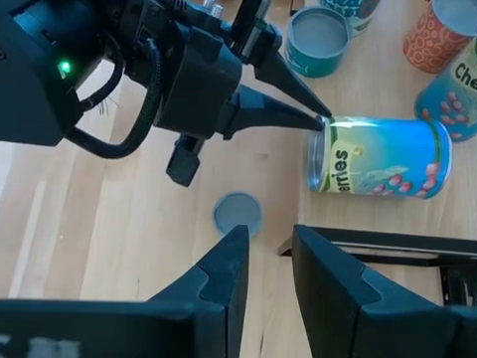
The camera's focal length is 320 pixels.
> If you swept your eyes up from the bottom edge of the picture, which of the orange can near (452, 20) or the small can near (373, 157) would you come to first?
the small can
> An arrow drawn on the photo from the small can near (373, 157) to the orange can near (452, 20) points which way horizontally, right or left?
right
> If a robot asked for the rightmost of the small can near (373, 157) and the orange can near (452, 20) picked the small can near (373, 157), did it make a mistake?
yes
